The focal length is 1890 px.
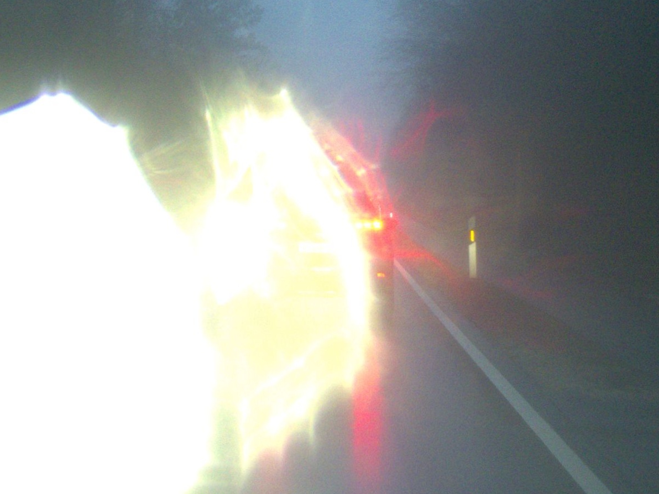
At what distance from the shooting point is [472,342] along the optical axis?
19396 millimetres

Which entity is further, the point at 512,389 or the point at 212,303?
the point at 212,303

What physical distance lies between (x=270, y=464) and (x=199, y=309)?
6.33 ft

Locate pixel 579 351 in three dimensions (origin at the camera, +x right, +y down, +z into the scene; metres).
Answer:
(2.48, 1.03, 18.82)

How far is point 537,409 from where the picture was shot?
1333 cm

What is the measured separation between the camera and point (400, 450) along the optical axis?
70.5ft

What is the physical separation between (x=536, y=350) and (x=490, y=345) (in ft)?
1.78

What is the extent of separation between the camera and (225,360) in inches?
846

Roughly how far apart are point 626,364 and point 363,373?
522cm

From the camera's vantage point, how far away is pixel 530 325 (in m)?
22.5

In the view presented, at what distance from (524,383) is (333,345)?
709 centimetres

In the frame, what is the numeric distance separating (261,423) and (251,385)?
1.45 ft

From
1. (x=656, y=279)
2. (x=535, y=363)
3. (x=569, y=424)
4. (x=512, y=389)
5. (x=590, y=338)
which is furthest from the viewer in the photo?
(x=656, y=279)

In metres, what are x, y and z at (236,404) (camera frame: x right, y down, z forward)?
(-1.05, 1.78, 21.57)

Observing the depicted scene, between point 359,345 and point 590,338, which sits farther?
point 359,345

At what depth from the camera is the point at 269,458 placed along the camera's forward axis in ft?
70.6

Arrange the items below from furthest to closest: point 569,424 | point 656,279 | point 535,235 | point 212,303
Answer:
point 656,279 > point 535,235 > point 212,303 > point 569,424

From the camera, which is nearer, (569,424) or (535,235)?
(569,424)

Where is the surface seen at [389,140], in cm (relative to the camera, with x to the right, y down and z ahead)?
(68, -121, 2149)

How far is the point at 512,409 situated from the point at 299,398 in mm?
7904

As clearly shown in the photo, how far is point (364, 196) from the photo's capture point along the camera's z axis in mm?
21586

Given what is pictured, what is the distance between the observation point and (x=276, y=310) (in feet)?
70.8

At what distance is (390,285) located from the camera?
21.5m
